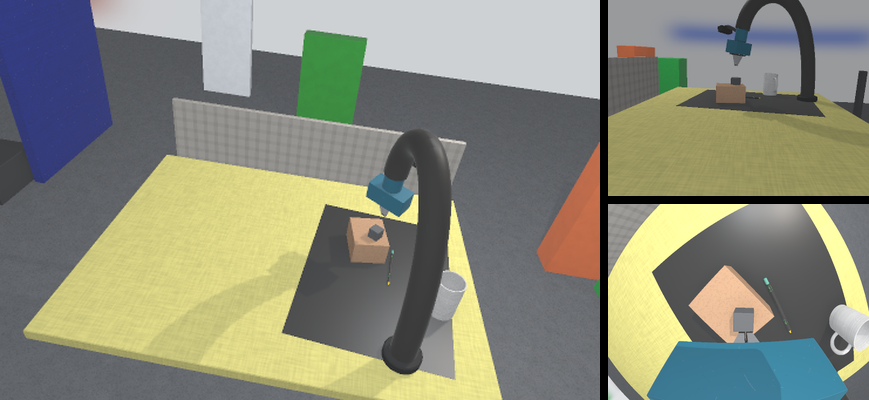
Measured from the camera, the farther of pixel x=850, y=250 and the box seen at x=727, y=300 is pixel x=850, y=250.
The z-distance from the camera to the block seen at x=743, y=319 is twenty centimetres.
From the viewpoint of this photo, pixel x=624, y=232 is thirty-three centimetres away.
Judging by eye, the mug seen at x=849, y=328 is twenty centimetres from the camera.
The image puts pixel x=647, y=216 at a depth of thirty-six centimetres.
